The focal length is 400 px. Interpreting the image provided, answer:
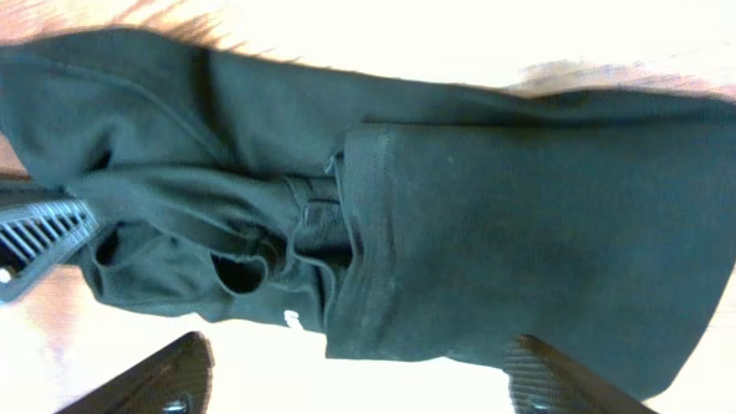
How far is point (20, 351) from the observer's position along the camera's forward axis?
0.439m

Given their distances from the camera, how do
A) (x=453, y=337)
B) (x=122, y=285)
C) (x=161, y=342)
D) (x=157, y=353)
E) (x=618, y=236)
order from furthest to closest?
(x=161, y=342) > (x=122, y=285) > (x=453, y=337) > (x=618, y=236) > (x=157, y=353)

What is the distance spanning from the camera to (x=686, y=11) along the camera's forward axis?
169mm

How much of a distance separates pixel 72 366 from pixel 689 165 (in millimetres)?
550

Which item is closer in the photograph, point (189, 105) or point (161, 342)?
point (189, 105)

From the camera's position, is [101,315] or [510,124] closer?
[510,124]

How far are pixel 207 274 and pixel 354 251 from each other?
103 millimetres

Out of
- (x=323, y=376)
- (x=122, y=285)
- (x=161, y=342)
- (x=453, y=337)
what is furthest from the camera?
(x=161, y=342)

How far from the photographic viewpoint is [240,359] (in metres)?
0.331

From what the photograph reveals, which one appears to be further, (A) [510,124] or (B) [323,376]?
(B) [323,376]

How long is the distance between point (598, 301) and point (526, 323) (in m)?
0.038

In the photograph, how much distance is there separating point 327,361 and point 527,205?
18.8cm

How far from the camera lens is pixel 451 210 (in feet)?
0.674

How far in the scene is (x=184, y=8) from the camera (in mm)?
233

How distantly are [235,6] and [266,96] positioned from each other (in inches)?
2.14

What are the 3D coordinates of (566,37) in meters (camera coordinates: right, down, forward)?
(0.090, -0.077, 0.184)

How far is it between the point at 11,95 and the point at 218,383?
26.5cm

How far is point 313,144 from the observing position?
22.0 cm

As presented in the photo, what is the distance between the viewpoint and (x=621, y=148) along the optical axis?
0.189 meters

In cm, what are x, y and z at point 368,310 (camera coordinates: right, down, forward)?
(0.0, 5.7, 22.4)

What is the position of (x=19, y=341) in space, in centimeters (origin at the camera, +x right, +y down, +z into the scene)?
(-38.6, 14.9, 43.2)

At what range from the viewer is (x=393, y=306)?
22.0 cm

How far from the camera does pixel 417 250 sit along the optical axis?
0.211m
